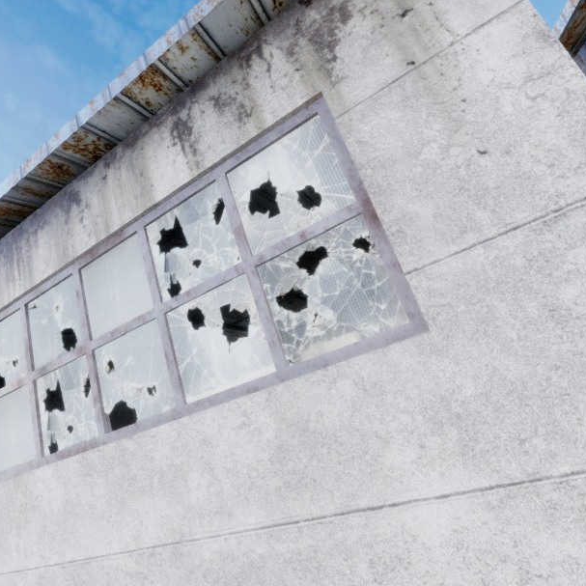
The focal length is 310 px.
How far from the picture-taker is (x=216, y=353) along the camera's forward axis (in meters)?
20.5

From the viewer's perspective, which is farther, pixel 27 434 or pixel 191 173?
pixel 27 434

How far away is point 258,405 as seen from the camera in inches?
97.3

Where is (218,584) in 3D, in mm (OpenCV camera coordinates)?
(-582, 2292, 2444)

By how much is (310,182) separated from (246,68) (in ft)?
8.80

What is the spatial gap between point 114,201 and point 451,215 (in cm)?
339

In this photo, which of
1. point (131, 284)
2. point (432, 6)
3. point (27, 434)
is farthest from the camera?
point (27, 434)

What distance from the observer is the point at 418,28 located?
227 cm

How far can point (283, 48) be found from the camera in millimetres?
2751

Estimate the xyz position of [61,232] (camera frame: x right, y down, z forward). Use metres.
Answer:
(-2.82, -0.74, 3.80)

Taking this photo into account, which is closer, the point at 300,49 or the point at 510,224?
the point at 510,224

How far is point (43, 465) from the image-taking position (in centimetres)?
355

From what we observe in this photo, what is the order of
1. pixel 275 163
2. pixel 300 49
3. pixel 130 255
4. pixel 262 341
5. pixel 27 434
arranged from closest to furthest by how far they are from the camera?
pixel 300 49 < pixel 275 163 < pixel 130 255 < pixel 27 434 < pixel 262 341

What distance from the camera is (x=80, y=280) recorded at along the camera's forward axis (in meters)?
3.66

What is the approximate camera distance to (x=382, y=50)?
2.36 meters

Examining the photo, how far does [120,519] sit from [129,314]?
816cm

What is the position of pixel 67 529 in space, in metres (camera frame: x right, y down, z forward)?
(-2.31, 2.42, 3.20)

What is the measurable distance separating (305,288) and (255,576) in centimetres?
1232

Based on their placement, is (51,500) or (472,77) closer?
(472,77)

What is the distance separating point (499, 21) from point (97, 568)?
5.59 m

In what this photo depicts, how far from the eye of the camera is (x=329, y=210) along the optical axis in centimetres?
772

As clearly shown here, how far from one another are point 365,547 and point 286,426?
0.91m

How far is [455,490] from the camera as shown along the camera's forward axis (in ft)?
6.14
